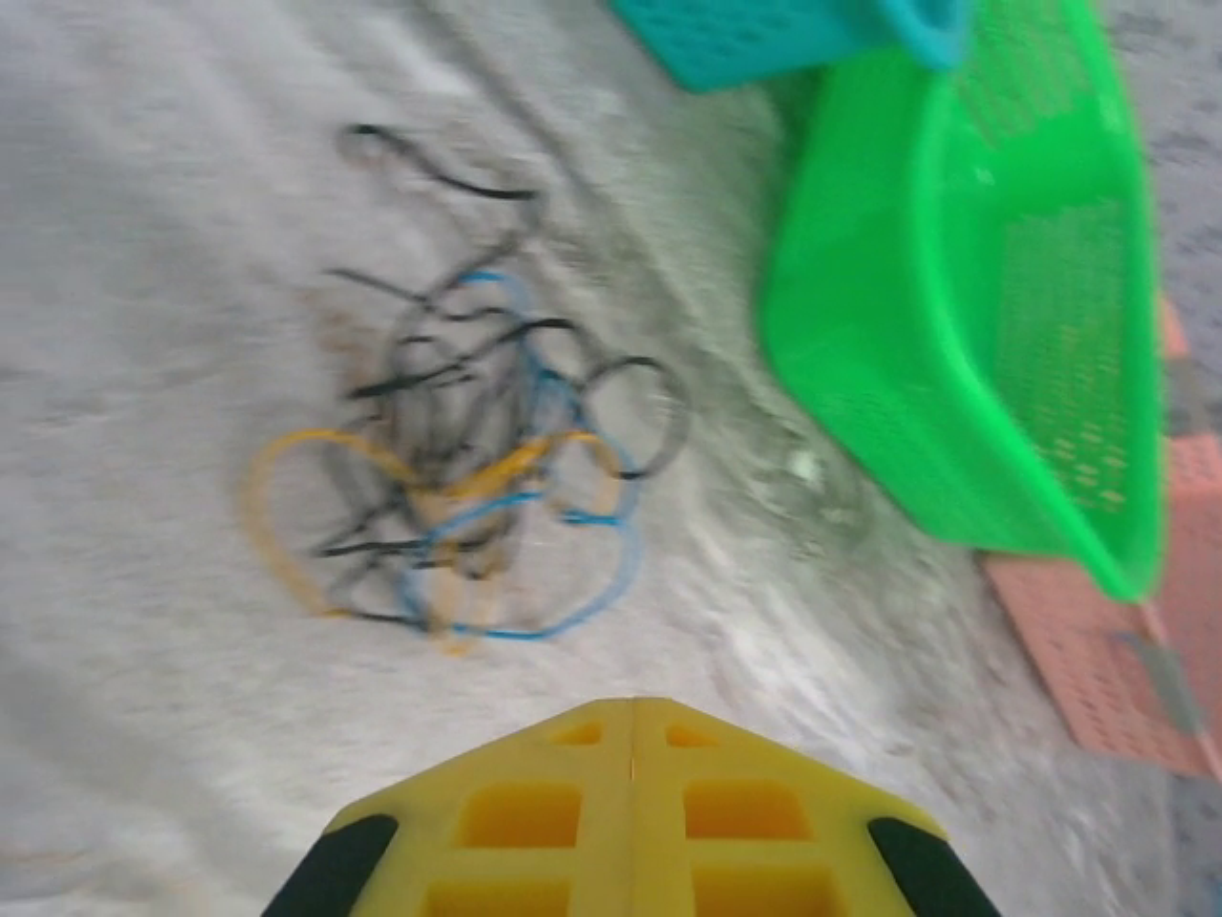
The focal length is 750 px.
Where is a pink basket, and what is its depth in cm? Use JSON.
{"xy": [1131, 673], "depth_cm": 43.6}
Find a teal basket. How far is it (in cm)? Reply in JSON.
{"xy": [715, 42], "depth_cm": 29.0}
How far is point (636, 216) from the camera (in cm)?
29.3
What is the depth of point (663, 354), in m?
0.292
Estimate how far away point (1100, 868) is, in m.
0.517
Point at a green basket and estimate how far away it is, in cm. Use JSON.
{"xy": [1024, 190], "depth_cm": 53.1}
